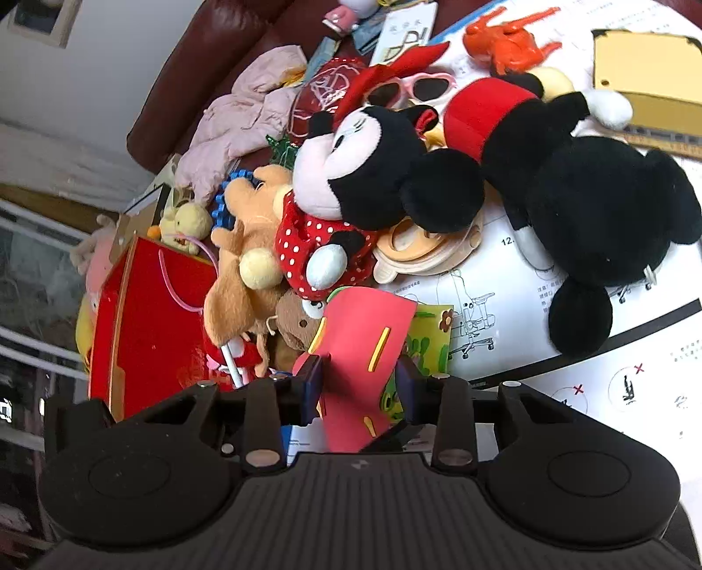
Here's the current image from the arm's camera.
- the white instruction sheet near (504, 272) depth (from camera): 24.5 centimeters
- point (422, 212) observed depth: 20.3 centimeters
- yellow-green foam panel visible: yes
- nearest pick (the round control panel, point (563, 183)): not in frame
